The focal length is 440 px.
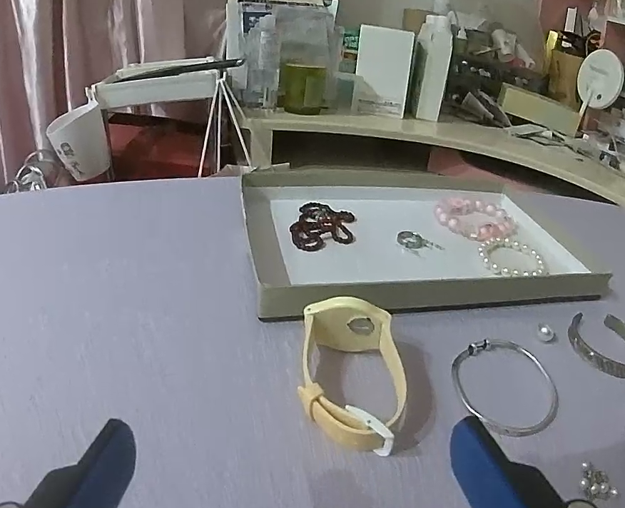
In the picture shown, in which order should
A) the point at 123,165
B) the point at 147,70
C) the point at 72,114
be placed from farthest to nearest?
the point at 147,70 > the point at 123,165 > the point at 72,114

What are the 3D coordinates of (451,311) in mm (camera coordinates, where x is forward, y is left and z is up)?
(294, -98, -38)

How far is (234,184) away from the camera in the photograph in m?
0.459

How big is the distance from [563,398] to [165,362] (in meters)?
0.241

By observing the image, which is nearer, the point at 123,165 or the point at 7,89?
the point at 123,165

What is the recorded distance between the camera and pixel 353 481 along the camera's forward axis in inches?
6.99

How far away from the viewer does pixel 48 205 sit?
1.329ft

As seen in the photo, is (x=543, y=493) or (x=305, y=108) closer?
(x=543, y=493)

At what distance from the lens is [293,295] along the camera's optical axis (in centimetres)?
26.2

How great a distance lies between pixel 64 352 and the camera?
229mm

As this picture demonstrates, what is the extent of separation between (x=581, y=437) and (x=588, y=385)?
0.049 metres

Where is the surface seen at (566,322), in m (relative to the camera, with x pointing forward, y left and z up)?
(0.296, -0.196, -0.047)

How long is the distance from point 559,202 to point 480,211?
7.15 inches

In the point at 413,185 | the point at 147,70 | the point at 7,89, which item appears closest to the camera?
the point at 413,185

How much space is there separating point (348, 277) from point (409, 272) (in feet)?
0.166

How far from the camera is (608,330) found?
0.955ft

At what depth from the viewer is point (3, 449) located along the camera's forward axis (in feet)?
0.541

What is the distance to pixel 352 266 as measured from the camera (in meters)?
0.333

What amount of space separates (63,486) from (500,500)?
9.0 cm

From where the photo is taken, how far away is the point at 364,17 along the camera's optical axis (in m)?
1.060

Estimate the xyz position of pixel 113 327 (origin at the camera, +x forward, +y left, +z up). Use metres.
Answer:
(0.254, 0.126, -0.044)

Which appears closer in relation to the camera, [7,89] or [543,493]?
[543,493]

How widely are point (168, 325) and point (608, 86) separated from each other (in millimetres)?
1144
